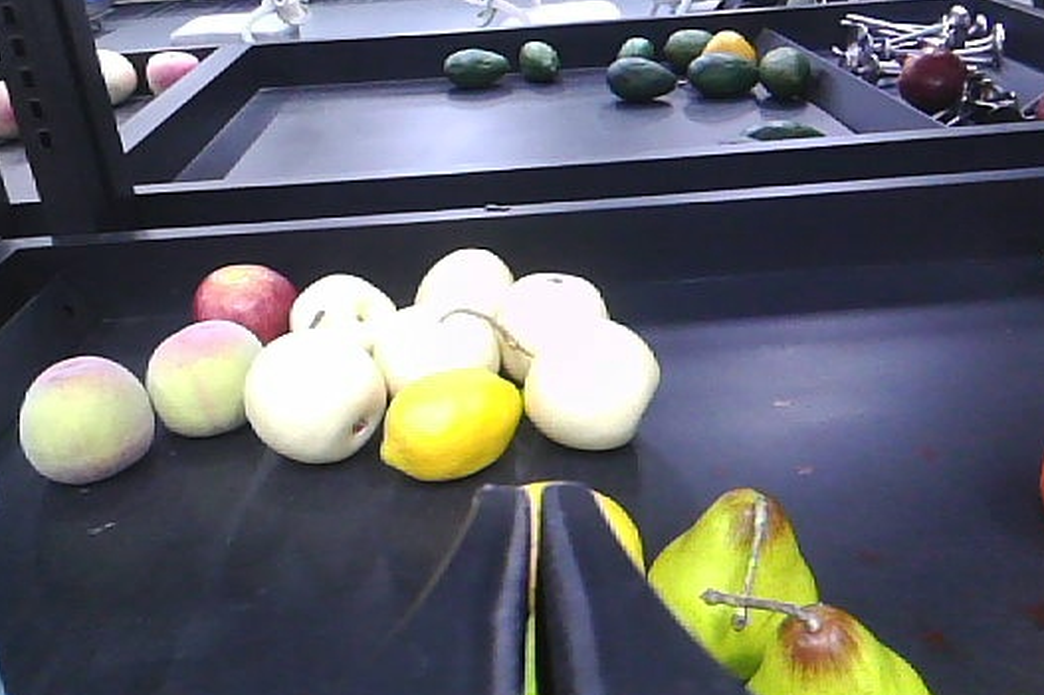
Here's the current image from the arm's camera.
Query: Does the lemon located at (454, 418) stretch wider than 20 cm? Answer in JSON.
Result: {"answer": false}
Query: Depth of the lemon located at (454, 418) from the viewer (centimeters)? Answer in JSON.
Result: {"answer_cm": 57.8}
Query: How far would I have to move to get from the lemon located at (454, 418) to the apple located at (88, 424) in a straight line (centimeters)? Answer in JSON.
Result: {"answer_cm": 22.6}
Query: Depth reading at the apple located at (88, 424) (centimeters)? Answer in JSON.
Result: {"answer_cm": 60.3}
